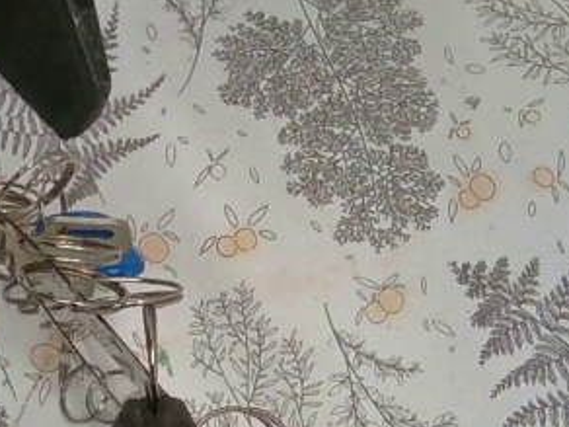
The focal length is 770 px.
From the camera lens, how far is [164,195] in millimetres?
314

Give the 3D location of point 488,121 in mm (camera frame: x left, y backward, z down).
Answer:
(-81, -333, -36)

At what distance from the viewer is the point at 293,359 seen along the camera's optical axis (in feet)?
0.956

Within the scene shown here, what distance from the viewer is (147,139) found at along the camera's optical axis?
323 mm

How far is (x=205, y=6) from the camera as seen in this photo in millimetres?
348

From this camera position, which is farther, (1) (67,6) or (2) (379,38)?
(2) (379,38)

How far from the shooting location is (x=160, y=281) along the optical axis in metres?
0.292

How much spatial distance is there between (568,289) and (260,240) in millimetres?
118

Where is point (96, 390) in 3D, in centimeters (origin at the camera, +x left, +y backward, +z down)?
(7.2, -28.2, 6.8)

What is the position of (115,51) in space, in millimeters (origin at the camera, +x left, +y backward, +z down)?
(74, -338, -70)

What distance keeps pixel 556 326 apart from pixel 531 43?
0.396 ft

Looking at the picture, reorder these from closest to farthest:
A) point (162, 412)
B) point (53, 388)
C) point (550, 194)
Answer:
point (162, 412) → point (53, 388) → point (550, 194)

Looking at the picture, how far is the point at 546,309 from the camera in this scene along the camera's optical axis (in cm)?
30.5

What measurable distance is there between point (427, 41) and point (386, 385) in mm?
148

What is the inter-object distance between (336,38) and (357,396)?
0.502 ft

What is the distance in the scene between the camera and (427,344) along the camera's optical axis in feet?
0.975

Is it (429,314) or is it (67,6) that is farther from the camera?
(429,314)

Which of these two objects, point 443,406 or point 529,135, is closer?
point 443,406

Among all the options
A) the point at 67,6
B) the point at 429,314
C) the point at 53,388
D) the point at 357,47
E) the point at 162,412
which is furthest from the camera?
the point at 357,47

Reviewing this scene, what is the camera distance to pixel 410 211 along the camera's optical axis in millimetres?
317

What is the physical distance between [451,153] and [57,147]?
162 millimetres

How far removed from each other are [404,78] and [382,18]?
0.030m

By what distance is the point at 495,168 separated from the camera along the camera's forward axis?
1.069 feet
